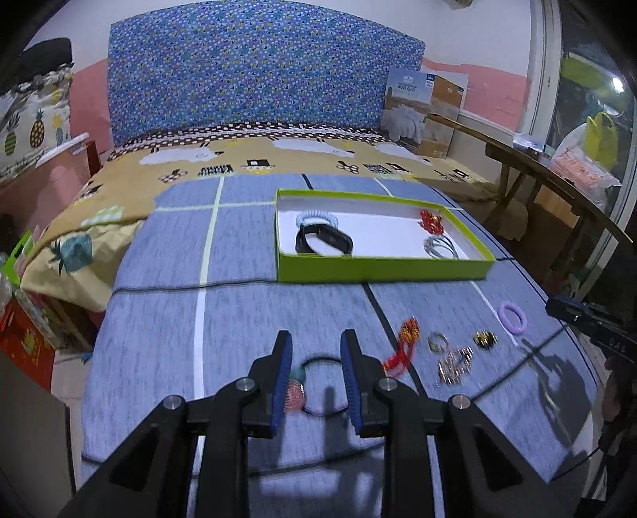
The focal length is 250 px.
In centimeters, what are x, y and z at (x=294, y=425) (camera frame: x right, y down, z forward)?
(-1.3, 9.6, 13.5)

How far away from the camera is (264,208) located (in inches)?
13.32

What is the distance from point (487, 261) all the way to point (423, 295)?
0.116 metres

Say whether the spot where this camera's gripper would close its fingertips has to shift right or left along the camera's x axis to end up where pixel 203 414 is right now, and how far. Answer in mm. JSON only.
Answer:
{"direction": "left", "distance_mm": 36}

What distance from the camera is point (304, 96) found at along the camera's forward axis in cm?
115.0

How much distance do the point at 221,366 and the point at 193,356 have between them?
23 millimetres

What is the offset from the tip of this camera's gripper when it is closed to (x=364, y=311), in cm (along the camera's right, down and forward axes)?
(4.5, -0.1, 8.6)

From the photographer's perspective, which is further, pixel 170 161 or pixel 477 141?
pixel 477 141

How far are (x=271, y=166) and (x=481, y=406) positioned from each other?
2.446ft

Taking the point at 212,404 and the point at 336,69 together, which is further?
the point at 336,69

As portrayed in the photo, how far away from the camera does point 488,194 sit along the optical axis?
0.817 metres

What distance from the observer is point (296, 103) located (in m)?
1.170

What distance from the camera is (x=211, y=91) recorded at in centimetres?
95.2

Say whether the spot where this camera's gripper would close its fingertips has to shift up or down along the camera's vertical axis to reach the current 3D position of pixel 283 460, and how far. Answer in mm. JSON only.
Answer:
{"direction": "down", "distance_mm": 77}

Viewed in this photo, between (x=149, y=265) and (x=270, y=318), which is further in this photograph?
(x=149, y=265)

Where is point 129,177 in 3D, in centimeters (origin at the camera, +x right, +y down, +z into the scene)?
(-58.1, -30.1, 56.2)

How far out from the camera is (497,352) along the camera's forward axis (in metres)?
0.191

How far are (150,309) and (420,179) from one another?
2.986ft

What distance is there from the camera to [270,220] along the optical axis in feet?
1.037

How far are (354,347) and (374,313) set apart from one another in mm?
121

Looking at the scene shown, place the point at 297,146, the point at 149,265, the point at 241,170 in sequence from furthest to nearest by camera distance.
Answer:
the point at 297,146, the point at 241,170, the point at 149,265

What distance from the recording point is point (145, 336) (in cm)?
15.9

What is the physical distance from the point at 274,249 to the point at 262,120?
1272 millimetres

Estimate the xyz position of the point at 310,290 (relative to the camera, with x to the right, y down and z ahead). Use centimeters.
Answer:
(-0.4, 1.5, 22.9)

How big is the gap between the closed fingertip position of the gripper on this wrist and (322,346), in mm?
59

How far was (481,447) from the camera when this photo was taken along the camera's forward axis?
4.5 cm

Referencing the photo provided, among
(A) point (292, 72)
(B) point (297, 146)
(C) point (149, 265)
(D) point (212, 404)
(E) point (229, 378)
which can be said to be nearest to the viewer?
(D) point (212, 404)
